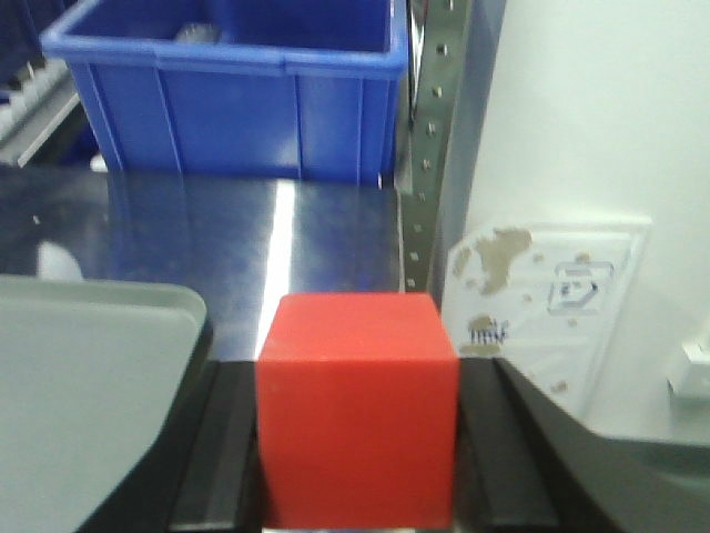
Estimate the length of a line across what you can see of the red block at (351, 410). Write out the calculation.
Real size ≈ 3.3 cm
Edge pixels: (259, 410), (455, 410)
Size in pixels = 455 - 259 = 196 px
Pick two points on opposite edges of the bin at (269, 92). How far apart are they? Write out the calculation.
Real size ≈ 31.0 cm
Edge pixels: (79, 92), (397, 92)
Size in pixels = 397 - 79 = 318 px
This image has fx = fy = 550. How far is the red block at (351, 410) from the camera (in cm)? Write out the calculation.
Distance = focal length · real size / size in pixels = 550 · 3.3 / 196 = 9.3 cm
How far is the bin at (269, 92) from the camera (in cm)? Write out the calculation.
Distance = focal length · real size / size in pixels = 550 · 31.0 / 318 = 53.6 cm
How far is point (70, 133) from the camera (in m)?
0.686
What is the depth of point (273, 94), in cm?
53.0
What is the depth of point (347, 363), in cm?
8.8
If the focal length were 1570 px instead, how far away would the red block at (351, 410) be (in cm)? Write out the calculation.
Distance = focal length · real size / size in pixels = 1570 · 3.3 / 196 = 26.4 cm
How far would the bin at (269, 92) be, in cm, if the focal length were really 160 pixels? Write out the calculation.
Distance = focal length · real size / size in pixels = 160 · 31.0 / 318 = 15.6 cm
